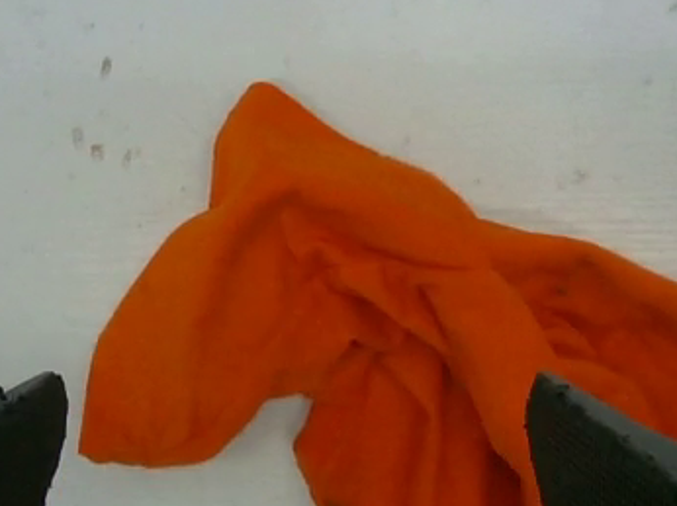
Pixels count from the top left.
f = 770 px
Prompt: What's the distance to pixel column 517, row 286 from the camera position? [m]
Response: 0.291 m.

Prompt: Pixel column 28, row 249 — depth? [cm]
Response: 33.2 cm.

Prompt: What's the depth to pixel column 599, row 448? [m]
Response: 0.109 m.

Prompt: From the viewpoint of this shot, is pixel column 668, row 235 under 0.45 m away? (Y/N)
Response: Y.

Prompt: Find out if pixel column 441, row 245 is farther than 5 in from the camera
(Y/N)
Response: Y.

